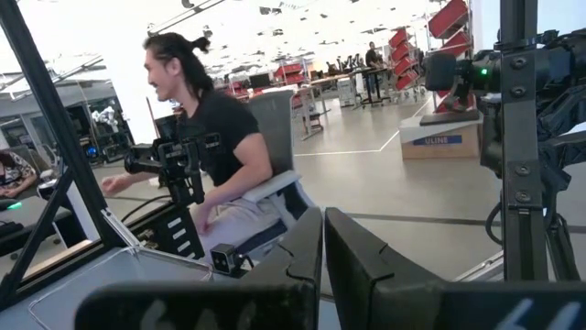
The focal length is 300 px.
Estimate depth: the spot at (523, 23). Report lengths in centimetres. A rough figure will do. 19 cm
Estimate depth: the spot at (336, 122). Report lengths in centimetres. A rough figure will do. 539 cm
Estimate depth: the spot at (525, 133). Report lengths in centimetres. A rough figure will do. 20 cm
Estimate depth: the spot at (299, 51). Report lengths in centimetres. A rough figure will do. 495 cm
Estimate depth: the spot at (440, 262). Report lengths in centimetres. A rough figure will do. 174 cm
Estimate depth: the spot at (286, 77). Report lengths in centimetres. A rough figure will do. 491 cm
